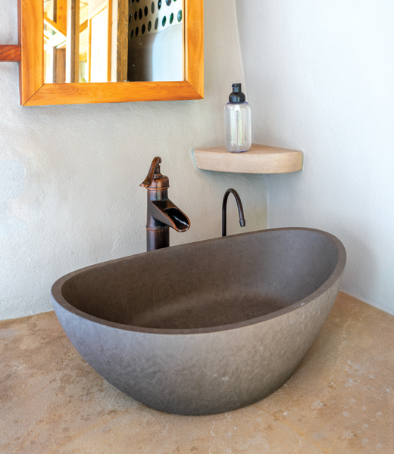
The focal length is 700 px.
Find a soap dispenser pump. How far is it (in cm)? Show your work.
Location: (237, 122)
Opposite edges: (236, 83), (238, 152)
Span in the image = sqrt((238 - 236)**2 + (152 - 83)**2) = 69 px
Real span ~ 16.3 cm
Depth = focal length * real span / span in the image = 700 * 16.3 / 69 = 165.4 cm
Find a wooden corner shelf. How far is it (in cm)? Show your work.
Location: (248, 160)
Opposite edges: (193, 158), (303, 160)
Span in the image = sqrt((303 - 193)**2 + (160 - 158)**2) = 110 px
Real span ~ 25.7 cm
Depth = focal length * real span / span in the image = 700 * 25.7 / 110 = 163.5 cm
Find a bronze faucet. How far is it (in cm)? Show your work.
Location: (161, 209)
Opposite edges: (155, 157), (165, 247)
Span in the image = sqrt((165 - 155)**2 + (247 - 157)**2) = 91 px
Real span ~ 19.0 cm
Depth = focal length * real span / span in the image = 700 * 19.0 / 91 = 146.2 cm
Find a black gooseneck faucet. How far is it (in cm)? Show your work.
Location: (226, 209)
Opposite edges: (225, 235), (233, 189)
Span in the image = sqrt((233 - 225)**2 + (235 - 189)**2) = 47 px
Real span ~ 10.8 cm
Depth = focal length * real span / span in the image = 700 * 10.8 / 47 = 160.9 cm
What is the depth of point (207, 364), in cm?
113.7
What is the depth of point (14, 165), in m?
1.475
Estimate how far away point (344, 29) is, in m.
1.496
